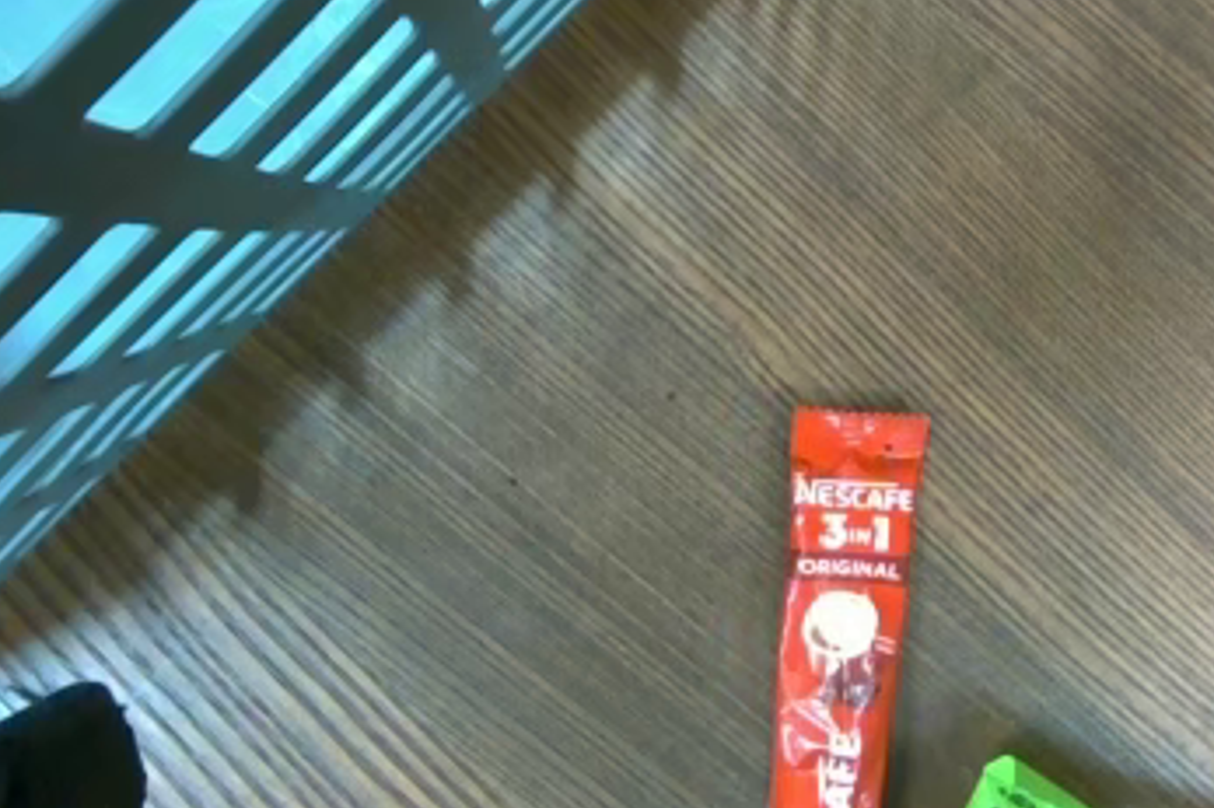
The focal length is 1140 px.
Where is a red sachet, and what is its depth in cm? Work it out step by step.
Pixel: (858, 449)
Opposite edges: (778, 688), (893, 698)
Size in pixels = √((893 - 778)² + (698 - 688)²) = 115 px
Physical size ≈ 2.9 cm
Depth = focal length · physical size / size in pixels = 1140 · 2.9 / 115 = 28.7 cm
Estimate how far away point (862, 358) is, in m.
0.292
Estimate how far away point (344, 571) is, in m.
0.287
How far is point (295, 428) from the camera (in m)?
0.286
